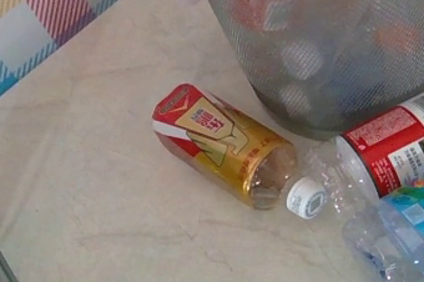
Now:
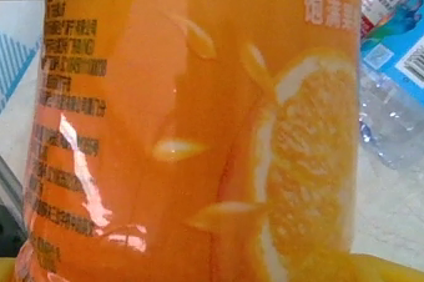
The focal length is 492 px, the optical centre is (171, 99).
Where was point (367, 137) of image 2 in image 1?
[388, 277]
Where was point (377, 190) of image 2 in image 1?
out of view
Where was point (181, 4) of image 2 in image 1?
out of view
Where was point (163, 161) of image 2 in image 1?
out of view
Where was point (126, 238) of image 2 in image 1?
out of view
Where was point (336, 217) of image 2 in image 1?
out of view
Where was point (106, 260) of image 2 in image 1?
out of view
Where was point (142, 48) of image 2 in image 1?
out of view
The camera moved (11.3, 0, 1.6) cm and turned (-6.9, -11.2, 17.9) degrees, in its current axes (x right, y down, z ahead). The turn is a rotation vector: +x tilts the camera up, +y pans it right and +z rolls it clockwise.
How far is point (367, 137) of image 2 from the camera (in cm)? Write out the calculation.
Match in image 1: (388, 277)
Lens distortion: small
With the camera's turn undone = (388, 277) rotated by (6.9, 11.2, -17.9) degrees = (547, 134)
Shift in x = 547 - 367 = 180 px
Pixels from centre = 547 - 171 = 376 px
Depth = (focal length * move right - pixels from centre * move ahead) / shift = (492 * 11.3 - 376 * 1.6) / 180 = (5559.6 - 601.6) / 180 = 4958 / 180 = 27.5 cm
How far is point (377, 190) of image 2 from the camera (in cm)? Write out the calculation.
Match in image 1: out of view, so can't triangulate
Depth by eye: about 30.4 cm
